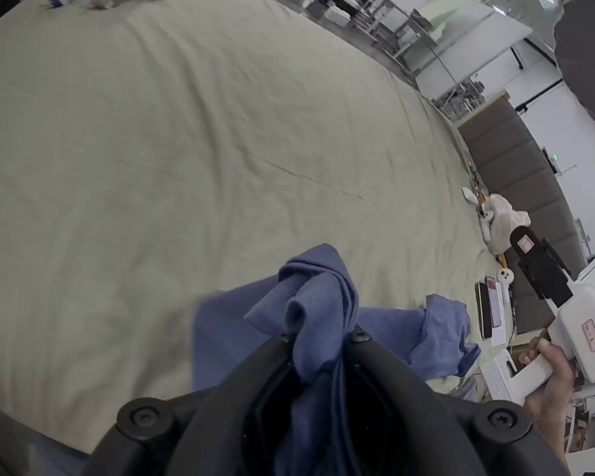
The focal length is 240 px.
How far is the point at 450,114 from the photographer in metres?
3.075

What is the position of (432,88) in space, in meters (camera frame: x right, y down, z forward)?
(1.659, -1.870, 2.264)

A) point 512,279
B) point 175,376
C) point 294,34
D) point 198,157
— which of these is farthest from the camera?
point 512,279

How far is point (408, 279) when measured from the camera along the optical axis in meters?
0.388

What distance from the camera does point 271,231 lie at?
288 mm

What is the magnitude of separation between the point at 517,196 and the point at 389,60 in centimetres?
310.0

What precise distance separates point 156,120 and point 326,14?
10.842 feet

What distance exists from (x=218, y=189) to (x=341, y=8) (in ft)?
12.709

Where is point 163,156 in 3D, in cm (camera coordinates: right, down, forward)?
(-16.0, -9.2, 24.5)

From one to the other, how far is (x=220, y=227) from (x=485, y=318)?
0.692 m

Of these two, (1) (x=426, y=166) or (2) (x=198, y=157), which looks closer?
(2) (x=198, y=157)

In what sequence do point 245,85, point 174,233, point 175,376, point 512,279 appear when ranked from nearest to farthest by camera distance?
point 175,376 < point 174,233 < point 245,85 < point 512,279

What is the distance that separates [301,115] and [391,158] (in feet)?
0.797

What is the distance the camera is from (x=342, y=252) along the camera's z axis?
33.1 cm

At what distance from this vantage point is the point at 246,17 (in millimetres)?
446

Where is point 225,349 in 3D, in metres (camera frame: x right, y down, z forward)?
(-0.071, 0.108, 0.212)

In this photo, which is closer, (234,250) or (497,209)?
(234,250)

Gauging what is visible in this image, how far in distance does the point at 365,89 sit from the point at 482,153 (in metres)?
0.748

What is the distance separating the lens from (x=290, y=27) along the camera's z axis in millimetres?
530

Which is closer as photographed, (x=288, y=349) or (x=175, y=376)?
(x=288, y=349)

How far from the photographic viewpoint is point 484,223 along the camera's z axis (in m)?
0.670

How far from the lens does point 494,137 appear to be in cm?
80.4

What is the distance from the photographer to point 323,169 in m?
0.371
